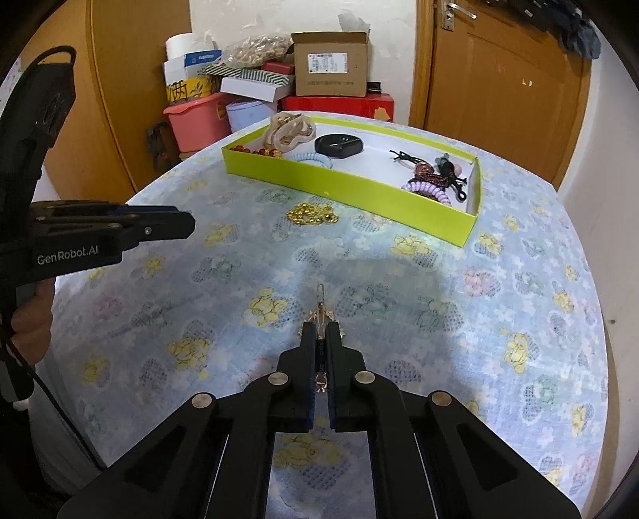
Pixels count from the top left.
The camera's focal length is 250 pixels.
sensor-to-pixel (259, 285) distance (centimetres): 16.2
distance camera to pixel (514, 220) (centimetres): 20.6
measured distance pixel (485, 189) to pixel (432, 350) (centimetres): 23.5
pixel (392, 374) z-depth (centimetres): 12.0
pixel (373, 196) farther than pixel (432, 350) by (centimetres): 7.0
